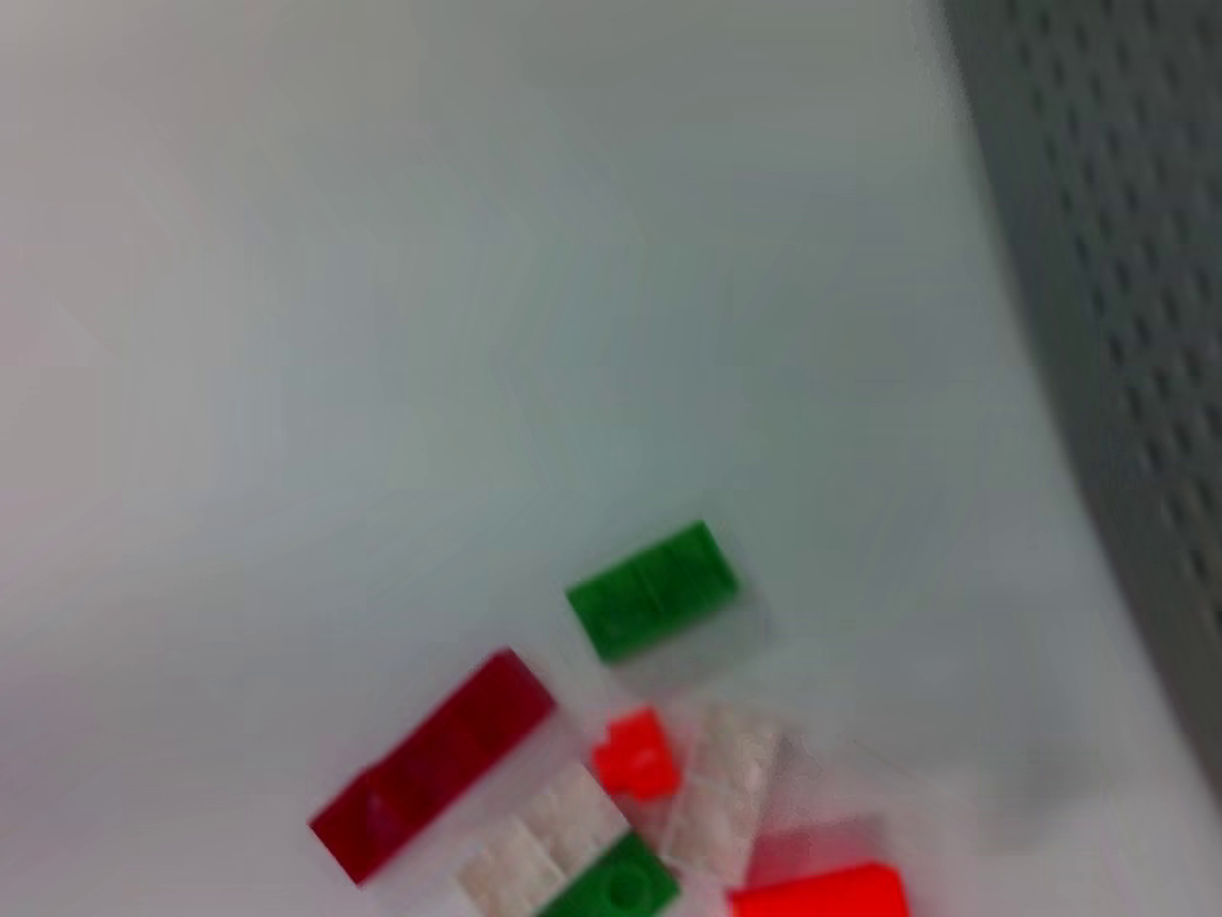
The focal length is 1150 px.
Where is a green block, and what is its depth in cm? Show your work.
Location: (673, 583)
Edges: (586, 629), (723, 558)
Size in the image = sqrt((723 - 586)^2 + (629 - 558)^2) = 154 px
Actual size: about 3.2 cm
Depth = focal length * actual size / size in the image = 1150 * 3.2 / 154 = 23.9 cm
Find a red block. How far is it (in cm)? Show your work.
Location: (503, 702)
Edges: (332, 855), (532, 675)
Size in the image = sqrt((532 - 332)^2 + (855 - 675)^2) = 269 px
Actual size: about 5.0 cm
Depth = focal length * actual size / size in the image = 1150 * 5.0 / 269 = 21.4 cm
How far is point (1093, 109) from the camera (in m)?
0.203
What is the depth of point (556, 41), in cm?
27.0
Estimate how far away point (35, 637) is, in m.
0.233
